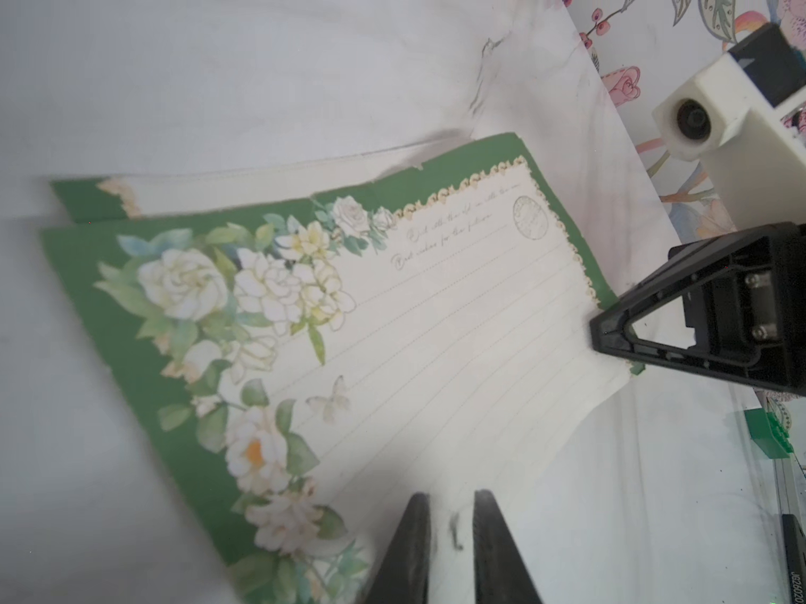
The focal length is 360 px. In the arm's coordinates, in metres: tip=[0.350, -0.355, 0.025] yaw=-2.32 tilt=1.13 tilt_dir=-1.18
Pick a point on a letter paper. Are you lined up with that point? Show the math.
Letter paper: pixel (446, 331)
Spot straight below the gripper: (424, 514)
Offset right in the image ≈ 0.003 m
Offset up in the image ≈ 0.053 m
Image right, in the arm's axes = (cos(yaw), sin(yaw)) = (cos(-2.32), sin(-2.32)) = (-0.681, -0.732)
Image up, in the arm's axes = (-sin(yaw), cos(yaw)) = (0.732, -0.681)
Move = offset right × image right + offset up × image up = 0.003 × (-0.681, -0.732) + 0.053 × (0.732, -0.681) = (0.037, -0.038) m
Target = tip + move = (0.350, -0.355) + (0.037, -0.038) = (0.387, -0.393) m
Length of the move = √(0.037² + (-0.038)²) = 0.053 m
Lined up (within 0.02 m)? 0.053 ≥ 0.02, so no
